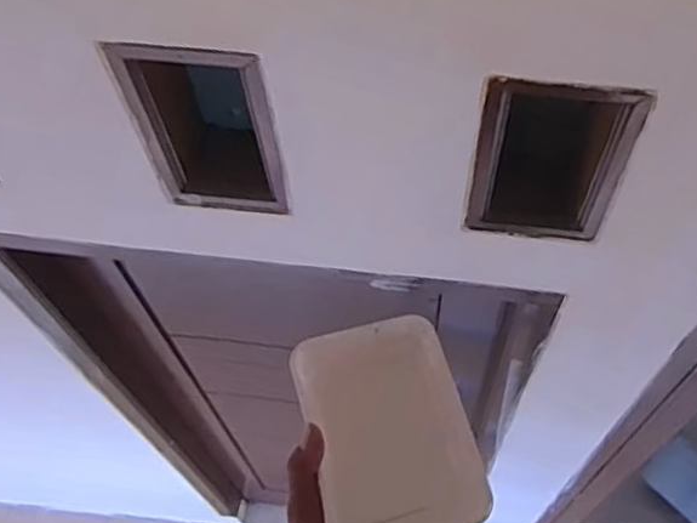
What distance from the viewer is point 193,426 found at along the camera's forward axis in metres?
1.984

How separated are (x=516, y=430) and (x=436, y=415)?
2.263 meters

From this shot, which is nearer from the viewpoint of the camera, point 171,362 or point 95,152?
point 95,152

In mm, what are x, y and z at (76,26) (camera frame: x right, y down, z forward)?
(-353, -308, 990)

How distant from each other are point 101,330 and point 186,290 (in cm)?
40.7

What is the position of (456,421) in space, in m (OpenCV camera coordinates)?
(0.081, 0.119, 0.529)

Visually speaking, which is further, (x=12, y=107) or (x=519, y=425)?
(x=519, y=425)

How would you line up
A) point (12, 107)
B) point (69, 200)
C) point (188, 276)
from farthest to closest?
1. point (188, 276)
2. point (69, 200)
3. point (12, 107)

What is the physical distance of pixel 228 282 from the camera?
58.43 inches

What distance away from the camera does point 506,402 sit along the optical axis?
4.538 feet

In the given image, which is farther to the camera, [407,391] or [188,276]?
[188,276]

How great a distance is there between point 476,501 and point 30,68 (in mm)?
826

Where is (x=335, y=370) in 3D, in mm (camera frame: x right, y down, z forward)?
(-9, 86, 566)

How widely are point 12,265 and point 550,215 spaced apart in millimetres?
872

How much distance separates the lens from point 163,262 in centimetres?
141.9

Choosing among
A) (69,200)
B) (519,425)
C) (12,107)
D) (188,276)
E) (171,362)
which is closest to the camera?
(12,107)

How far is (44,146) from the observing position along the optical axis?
1.064m

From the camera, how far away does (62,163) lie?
3.571 feet

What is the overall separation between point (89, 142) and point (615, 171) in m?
0.741

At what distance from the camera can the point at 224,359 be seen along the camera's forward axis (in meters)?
1.887

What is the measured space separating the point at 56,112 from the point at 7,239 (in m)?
0.256

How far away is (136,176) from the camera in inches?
45.21

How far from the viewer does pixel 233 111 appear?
3.080ft
